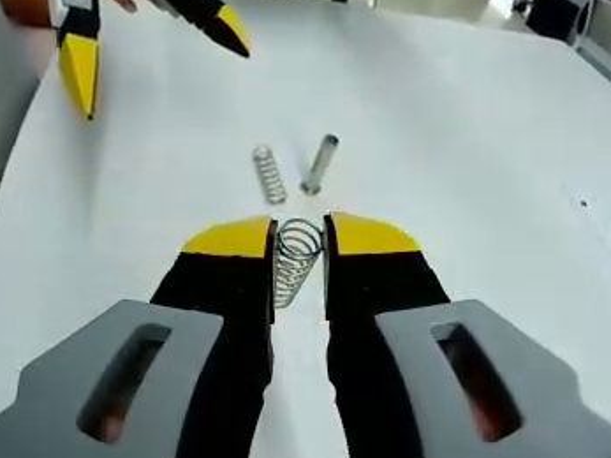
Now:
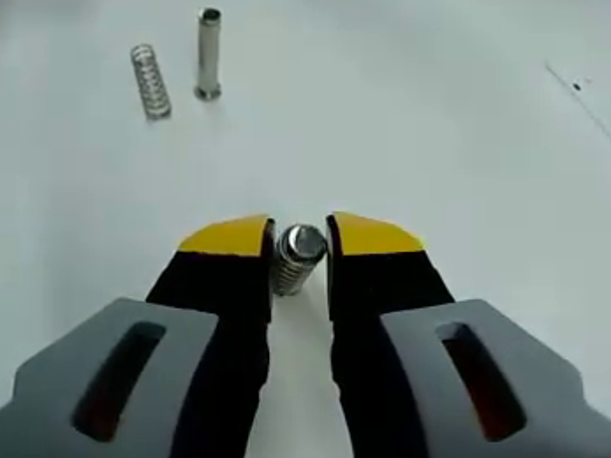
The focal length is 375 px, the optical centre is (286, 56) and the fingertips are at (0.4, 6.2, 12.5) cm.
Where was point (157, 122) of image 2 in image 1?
[275, 206]
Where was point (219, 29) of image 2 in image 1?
[334, 149]
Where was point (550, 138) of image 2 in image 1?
[554, 246]
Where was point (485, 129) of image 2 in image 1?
[505, 236]
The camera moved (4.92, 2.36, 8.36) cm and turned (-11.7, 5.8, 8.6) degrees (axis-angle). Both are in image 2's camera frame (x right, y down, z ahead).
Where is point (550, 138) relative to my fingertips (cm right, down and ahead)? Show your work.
Match in image 1: (554, 246)
Lens distortion: too large to triangulate
Depth by eye ≈ 23.9 cm
Right of the camera ≈ 20.9 cm
Down from the camera ≈ 6.5 cm
From the fingertips = (right, down, depth) − fingertips = (20.9, 6.5, 23.9) − (0.4, 6.2, 12.5) = (20.5, 0.3, 11.4) cm
Is that point where the fingertips would close? no
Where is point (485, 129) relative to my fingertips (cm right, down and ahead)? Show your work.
Match in image 1: (505, 236)
Lens distortion: too large to triangulate
Depth by eye ≈ 23.9 cm
Right of the camera ≈ 14.2 cm
Down from the camera ≈ 5.3 cm
From the fingertips = (right, down, depth) − fingertips = (14.2, 5.3, 23.9) − (0.4, 6.2, 12.5) = (13.8, -0.9, 11.4) cm
Is that point where the fingertips would close? no
